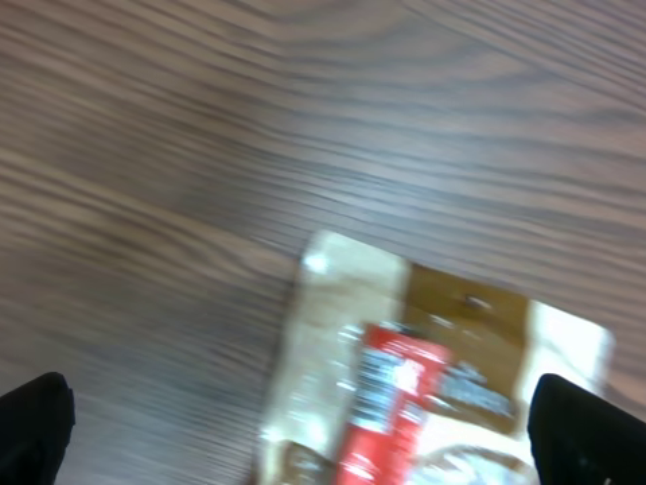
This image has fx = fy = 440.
Is the gripper's aim off the red wrapper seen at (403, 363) by no more than 4 centimetres? Answer yes or no. No
Would moving the gripper 3 centimetres in its pointing direction leave it still before the red wrapper? Answer yes or no. Yes
